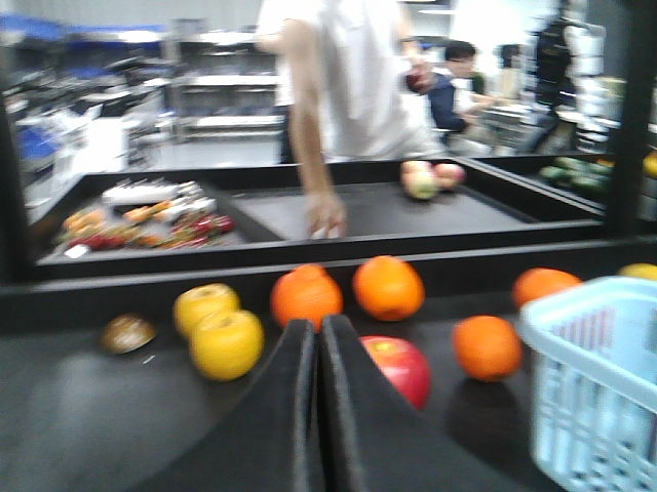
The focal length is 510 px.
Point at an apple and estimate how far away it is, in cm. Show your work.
Position in the image: (397, 358)
Edges: (381, 335), (427, 395)
Span in pixels = √((427 − 381)² + (395 − 335)²) = 76 px
Physical span ≈ 7.7 cm
Distance from the camera = focal length × physical span / span in pixels = 510 × 7.7 / 76 = 51.7 cm
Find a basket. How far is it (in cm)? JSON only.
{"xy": [591, 332], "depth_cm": 50.3}
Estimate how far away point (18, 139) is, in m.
0.733
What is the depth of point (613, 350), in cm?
52.8
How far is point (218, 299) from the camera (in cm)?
67.6
